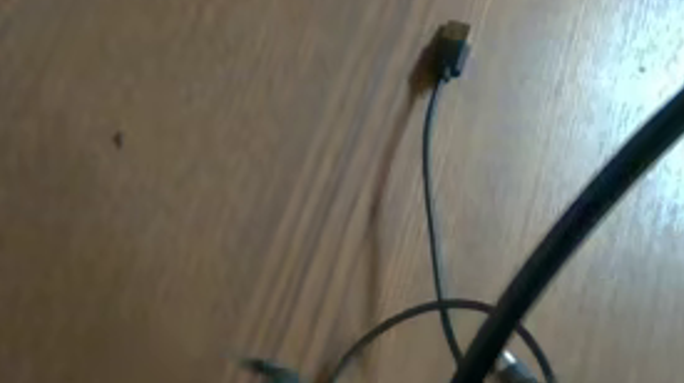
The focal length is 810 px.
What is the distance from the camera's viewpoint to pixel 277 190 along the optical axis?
0.35 meters

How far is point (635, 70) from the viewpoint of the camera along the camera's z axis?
0.39m

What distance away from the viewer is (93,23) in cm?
35.5

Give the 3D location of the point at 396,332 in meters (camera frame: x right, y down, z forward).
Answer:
(0.024, 0.059, 0.343)

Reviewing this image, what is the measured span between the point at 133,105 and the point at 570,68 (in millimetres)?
202

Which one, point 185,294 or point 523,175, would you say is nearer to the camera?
point 185,294

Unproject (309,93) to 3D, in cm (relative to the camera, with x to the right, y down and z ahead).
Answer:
(-1.4, -4.4, 36.1)

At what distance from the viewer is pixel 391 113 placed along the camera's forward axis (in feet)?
1.19

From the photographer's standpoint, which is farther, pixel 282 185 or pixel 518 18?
pixel 518 18

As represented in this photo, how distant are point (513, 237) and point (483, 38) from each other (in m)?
0.10

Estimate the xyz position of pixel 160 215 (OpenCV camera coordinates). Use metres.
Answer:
(-0.073, 0.009, 0.341)

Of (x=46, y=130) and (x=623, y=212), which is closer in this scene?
(x=46, y=130)

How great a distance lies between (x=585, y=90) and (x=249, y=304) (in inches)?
7.29

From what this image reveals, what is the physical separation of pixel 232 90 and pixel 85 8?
0.237 ft

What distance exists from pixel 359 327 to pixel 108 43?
0.16m

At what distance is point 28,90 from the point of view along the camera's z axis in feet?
1.14

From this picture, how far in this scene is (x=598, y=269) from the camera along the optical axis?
0.36m

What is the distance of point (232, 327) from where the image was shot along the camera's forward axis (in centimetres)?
33.5

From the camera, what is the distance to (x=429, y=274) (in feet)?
1.15

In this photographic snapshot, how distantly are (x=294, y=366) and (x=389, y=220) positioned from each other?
0.238ft

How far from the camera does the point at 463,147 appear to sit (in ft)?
1.20
